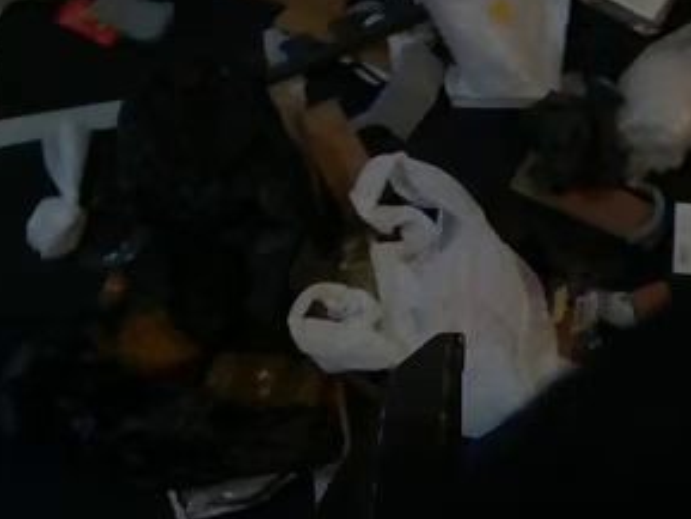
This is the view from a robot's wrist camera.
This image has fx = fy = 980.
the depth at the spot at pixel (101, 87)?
~87.3 centimetres.
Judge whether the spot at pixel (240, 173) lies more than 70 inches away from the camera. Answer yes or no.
No.
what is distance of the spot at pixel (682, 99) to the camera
~72.9 centimetres.
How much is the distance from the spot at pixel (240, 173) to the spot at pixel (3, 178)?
~23.5 centimetres.
